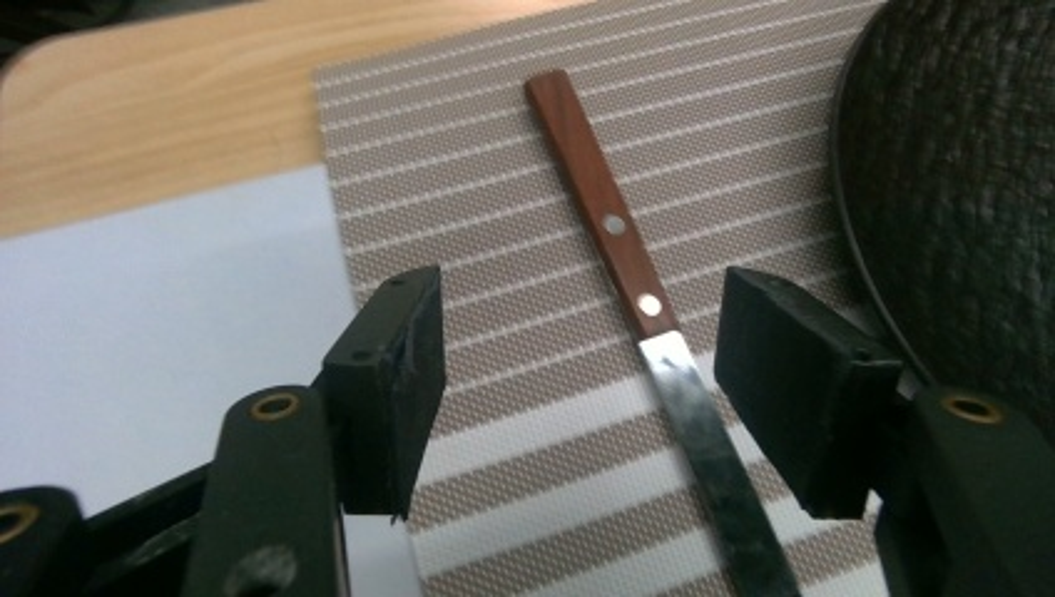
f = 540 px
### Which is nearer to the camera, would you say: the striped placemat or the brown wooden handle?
The striped placemat.

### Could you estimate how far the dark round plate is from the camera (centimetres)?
Approx. 17.8 centimetres.

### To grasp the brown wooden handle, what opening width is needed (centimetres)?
Approx. 1.4 centimetres.

